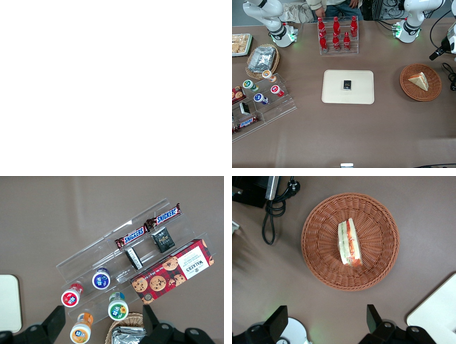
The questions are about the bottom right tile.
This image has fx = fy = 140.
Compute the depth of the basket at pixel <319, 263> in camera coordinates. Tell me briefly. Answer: Roughly 45.5 cm.
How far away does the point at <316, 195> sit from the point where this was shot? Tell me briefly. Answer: 43.3 cm or so.
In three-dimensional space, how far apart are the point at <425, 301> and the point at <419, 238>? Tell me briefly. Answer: ~22.1 cm
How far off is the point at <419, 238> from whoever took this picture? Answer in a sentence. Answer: That's 43.3 cm.
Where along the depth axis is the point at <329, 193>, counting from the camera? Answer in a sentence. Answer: I'd say 42.9 cm.
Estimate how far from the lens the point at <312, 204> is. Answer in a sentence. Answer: The point at <312, 204> sits about 44.1 cm away.
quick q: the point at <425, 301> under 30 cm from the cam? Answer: no
